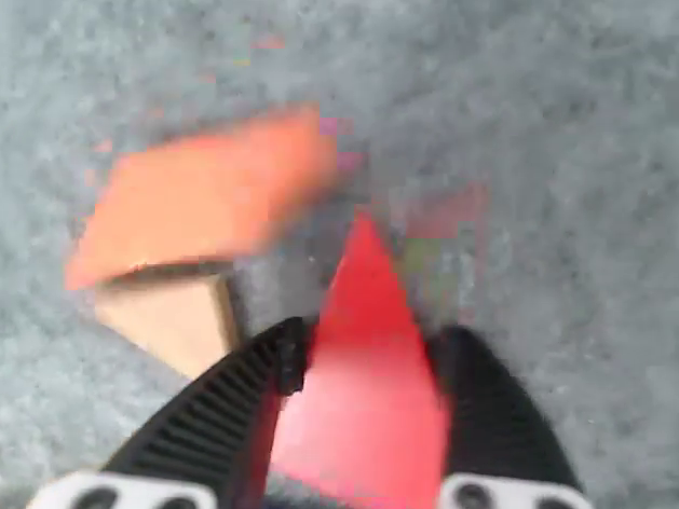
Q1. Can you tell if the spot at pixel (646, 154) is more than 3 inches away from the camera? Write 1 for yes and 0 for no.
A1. 1

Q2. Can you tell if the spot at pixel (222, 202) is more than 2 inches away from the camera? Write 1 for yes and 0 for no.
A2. 1

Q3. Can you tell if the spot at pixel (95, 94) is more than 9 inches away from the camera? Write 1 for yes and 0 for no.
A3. 0

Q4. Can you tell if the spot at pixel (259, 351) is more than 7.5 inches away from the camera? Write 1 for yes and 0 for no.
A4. 0

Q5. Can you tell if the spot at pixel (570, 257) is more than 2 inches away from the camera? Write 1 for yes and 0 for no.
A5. 1

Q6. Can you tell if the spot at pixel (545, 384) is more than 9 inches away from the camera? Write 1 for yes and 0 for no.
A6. 0

